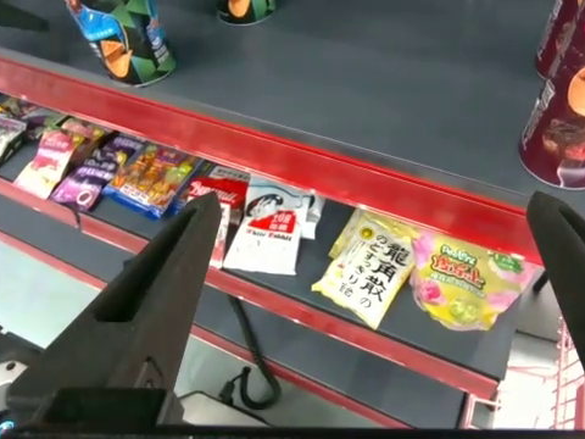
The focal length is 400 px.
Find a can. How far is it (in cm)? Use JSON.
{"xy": [118, 24], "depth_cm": 32.1}
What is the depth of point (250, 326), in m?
1.09
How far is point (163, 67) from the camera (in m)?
0.37
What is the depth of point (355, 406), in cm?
99.1
